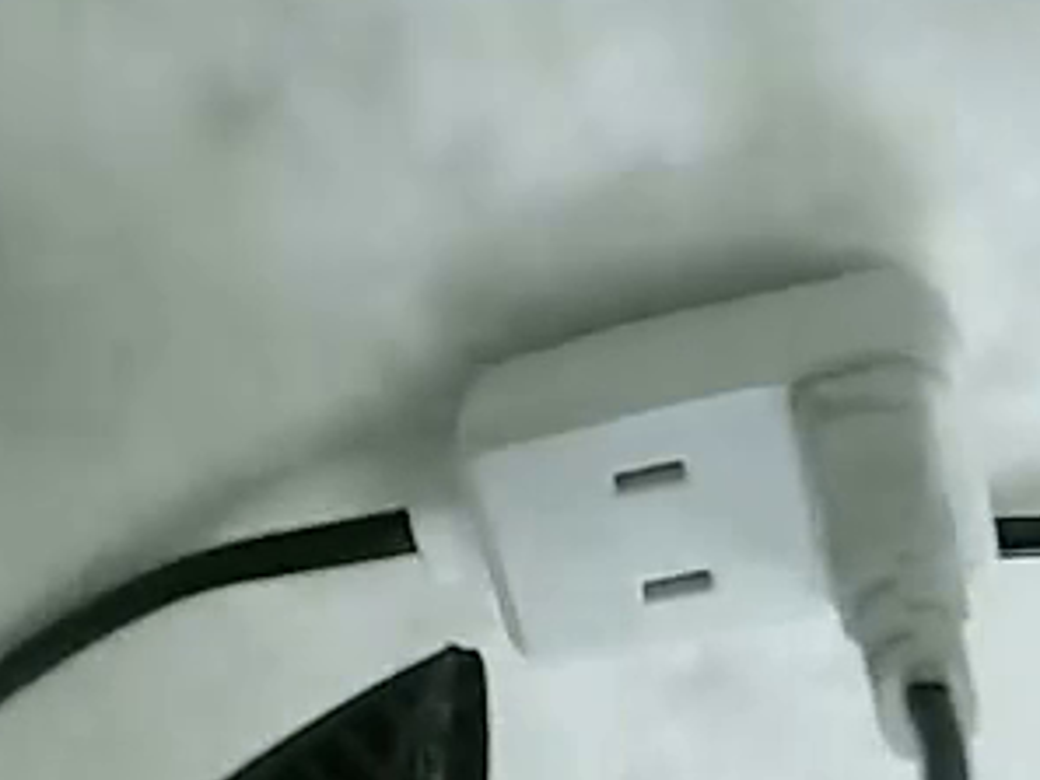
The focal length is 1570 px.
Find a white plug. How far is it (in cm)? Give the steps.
Pixel: (716, 470)
Edges: (500, 590), (980, 492)
Apparent size = √((980 - 500)² + (590 - 492)²) = 490 px
Physical size ≈ 4.8 cm
Distance = focal length · physical size / apparent size = 1570 · 4.8 / 490 = 15.4 cm
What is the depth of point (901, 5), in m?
0.145
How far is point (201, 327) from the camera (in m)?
0.161
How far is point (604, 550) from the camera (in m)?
0.158
